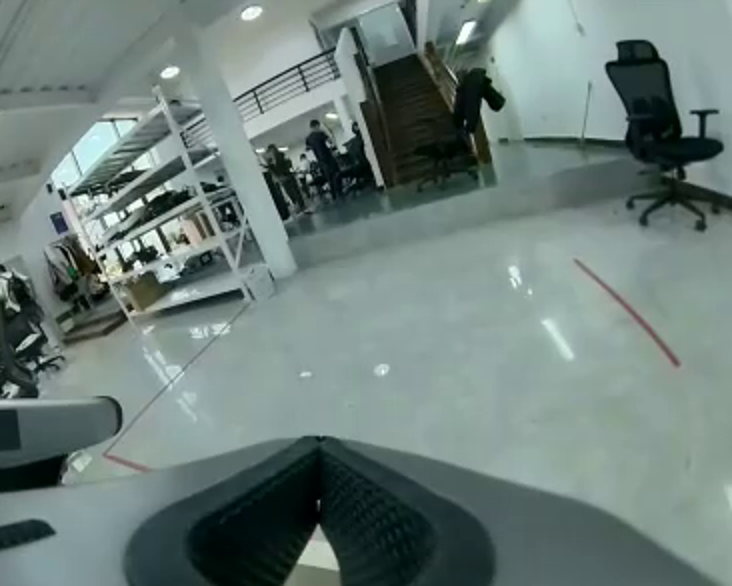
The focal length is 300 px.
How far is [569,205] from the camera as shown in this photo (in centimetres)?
228.5

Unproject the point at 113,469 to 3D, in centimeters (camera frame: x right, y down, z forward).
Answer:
(-111.5, 81.3, 95.8)

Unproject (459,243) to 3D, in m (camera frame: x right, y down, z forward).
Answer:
(0.717, -0.381, 2.298)

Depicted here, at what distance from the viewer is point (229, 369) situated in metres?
1.57

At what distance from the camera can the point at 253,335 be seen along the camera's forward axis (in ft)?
6.21

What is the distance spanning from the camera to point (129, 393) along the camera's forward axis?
5.191ft

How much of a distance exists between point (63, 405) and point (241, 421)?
121.4 cm

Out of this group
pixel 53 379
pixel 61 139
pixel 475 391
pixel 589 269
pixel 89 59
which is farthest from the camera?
pixel 61 139

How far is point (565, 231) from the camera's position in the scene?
6.221 feet

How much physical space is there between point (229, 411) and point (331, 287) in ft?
4.10

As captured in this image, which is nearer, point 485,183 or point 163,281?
point 485,183

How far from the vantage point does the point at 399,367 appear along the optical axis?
1.21 metres

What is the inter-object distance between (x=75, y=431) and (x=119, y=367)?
282.4cm

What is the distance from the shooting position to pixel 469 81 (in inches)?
98.21

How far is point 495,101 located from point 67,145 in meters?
5.25

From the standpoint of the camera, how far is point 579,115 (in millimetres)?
3038

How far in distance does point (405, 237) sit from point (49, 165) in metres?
5.14

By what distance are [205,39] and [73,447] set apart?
11.081 feet

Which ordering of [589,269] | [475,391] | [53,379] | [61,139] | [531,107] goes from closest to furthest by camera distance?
[475,391], [589,269], [53,379], [61,139], [531,107]

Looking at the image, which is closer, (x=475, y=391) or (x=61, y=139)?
(x=475, y=391)

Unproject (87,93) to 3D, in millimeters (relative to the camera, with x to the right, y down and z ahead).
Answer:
(-3029, -2307, 2141)

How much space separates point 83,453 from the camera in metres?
1.07

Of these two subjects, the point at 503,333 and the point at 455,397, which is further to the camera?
the point at 503,333
